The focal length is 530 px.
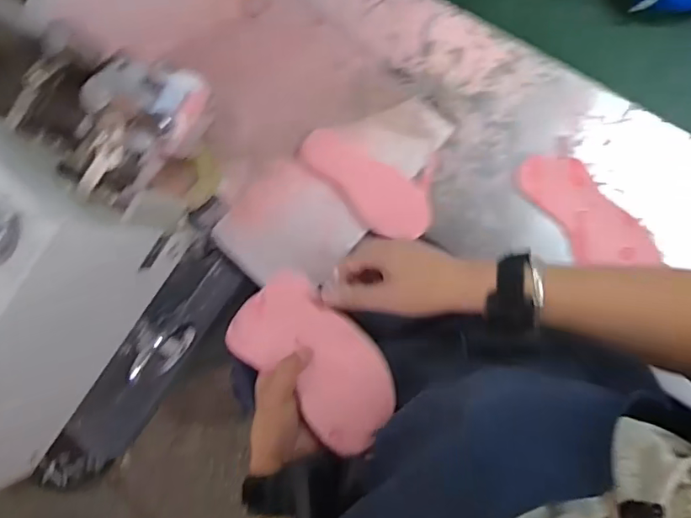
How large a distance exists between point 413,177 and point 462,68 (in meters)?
0.14

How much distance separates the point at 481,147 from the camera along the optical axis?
0.61 m

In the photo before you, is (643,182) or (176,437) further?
(176,437)

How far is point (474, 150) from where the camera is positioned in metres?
0.60

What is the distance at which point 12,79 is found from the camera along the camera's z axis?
0.53 metres

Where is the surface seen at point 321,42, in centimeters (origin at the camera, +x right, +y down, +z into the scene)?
(-2.8, -25.9, 63.0)

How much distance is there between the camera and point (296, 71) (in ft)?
2.10

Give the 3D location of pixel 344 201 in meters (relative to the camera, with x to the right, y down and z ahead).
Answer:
(-0.001, -0.068, 0.621)

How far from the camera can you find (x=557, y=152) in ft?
1.95

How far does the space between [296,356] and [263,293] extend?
0.226 ft

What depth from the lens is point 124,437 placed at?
754mm

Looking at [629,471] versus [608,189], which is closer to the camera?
[629,471]

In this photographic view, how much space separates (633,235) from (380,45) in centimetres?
35.4

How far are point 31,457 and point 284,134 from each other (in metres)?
0.49

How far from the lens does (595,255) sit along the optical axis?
574 millimetres

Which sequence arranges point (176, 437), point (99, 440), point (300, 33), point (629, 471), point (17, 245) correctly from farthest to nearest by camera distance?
point (176, 437) > point (99, 440) > point (300, 33) > point (17, 245) > point (629, 471)

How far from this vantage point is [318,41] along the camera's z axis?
63.1 cm

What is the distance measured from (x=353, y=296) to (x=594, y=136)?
13.20 inches

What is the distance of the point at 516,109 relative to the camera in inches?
23.66

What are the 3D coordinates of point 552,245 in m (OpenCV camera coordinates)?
(0.226, -0.014, 0.576)

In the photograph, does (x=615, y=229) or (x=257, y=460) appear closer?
(x=257, y=460)

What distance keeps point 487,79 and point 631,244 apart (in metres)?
0.24

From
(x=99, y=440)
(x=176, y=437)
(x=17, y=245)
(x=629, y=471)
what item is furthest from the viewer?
(x=176, y=437)
